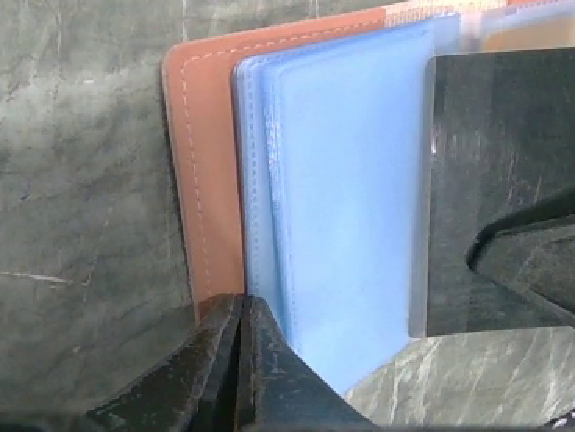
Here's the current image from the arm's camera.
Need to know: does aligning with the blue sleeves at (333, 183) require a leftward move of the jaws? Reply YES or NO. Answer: NO
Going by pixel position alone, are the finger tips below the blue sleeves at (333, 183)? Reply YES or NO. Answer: YES.
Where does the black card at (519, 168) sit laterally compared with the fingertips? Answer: Should be 6.7 centimetres right.
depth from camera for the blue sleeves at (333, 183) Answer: Maybe 14.5 centimetres.
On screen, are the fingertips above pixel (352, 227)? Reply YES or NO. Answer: NO.
